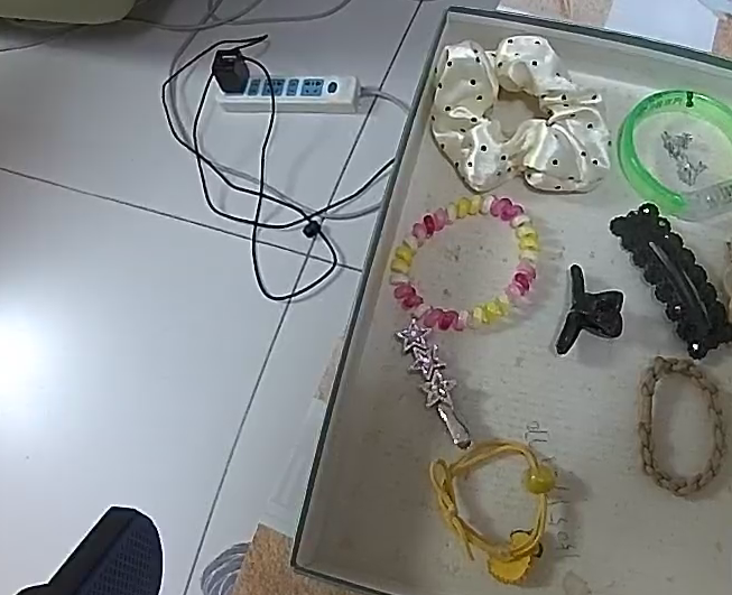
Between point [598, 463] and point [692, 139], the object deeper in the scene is point [692, 139].
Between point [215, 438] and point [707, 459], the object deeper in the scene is point [215, 438].
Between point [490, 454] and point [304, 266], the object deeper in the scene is point [304, 266].
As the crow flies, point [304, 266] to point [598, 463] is 72 centimeters.
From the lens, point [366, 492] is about 30 centimeters away.
